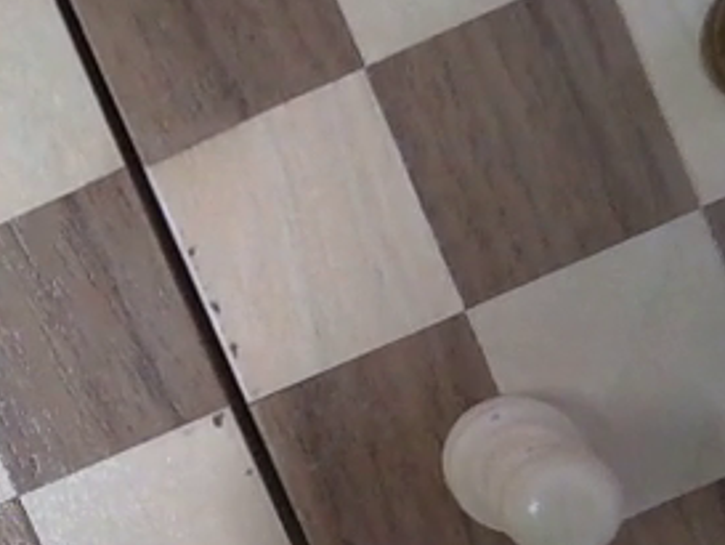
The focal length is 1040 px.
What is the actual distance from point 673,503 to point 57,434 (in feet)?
0.243

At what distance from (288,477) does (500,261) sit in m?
0.036

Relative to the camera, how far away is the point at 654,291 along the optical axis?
0.125 m

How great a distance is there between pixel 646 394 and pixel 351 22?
0.055m

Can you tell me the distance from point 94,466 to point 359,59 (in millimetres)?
57

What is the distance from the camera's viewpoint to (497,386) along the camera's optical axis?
124mm

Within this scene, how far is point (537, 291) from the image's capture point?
125mm

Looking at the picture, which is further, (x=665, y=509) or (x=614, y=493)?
(x=665, y=509)

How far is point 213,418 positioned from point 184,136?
1.31 inches

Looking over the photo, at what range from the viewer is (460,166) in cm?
12.4

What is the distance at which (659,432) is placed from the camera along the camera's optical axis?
0.125 meters

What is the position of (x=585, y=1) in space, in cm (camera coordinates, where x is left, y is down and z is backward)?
(-2.5, -3.1, -12.5)

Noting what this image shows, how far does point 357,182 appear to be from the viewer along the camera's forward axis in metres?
0.124

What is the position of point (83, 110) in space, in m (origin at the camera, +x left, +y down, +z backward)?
(0.033, -0.019, -0.122)

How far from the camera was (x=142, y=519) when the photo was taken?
0.122 m

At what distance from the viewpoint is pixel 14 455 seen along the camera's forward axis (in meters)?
0.121

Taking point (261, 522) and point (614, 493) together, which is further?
point (261, 522)

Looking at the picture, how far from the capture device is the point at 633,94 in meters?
0.126

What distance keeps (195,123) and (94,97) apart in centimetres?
1.2

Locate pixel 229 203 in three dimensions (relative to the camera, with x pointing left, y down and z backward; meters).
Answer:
(0.016, -0.008, -0.123)
